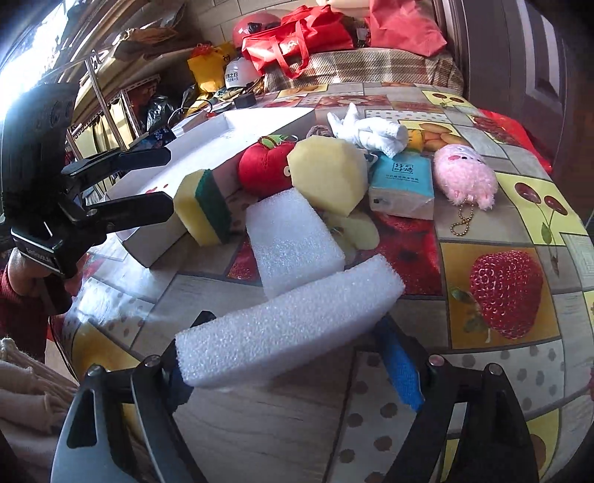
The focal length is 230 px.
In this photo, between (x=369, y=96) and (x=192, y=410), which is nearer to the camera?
(x=192, y=410)

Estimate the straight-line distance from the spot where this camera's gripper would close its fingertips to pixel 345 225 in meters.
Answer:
0.086

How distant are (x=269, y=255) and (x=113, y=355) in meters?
0.162

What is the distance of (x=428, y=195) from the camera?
0.140 meters

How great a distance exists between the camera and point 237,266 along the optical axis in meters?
0.178

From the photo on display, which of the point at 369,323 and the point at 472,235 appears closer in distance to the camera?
the point at 369,323

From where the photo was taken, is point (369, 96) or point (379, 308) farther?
point (369, 96)

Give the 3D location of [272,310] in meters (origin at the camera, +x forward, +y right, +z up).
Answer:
(0.082, -0.008, -0.021)

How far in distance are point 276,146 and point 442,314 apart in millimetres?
198

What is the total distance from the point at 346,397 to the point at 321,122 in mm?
396

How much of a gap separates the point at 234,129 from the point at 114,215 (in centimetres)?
40.9

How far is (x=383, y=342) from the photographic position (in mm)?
94

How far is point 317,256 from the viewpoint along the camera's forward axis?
0.455ft

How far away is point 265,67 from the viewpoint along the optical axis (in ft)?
2.187

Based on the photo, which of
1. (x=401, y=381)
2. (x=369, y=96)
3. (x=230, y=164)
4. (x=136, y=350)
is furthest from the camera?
(x=369, y=96)

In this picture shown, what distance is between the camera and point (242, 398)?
10.7cm

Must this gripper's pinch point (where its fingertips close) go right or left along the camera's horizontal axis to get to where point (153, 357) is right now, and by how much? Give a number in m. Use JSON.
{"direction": "left", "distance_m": 0.057}

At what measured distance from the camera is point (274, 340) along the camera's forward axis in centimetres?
7.5

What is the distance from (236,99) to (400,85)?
19.54 inches

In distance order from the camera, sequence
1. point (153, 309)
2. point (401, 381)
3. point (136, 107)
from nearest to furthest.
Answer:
point (401, 381) < point (153, 309) < point (136, 107)

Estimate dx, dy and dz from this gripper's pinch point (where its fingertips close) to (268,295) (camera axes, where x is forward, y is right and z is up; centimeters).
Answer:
(0.7, -1.6, 1.0)

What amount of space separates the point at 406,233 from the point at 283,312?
125 mm

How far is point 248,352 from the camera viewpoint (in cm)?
7.3

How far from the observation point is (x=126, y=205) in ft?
0.321

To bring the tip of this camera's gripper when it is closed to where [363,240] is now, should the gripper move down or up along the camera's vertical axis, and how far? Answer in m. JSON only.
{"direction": "up", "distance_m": 0.045}

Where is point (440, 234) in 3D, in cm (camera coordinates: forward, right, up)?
(15.1, 11.3, 1.3)

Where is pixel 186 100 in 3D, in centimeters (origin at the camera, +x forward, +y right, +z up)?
(88.0, -54.4, 76.7)
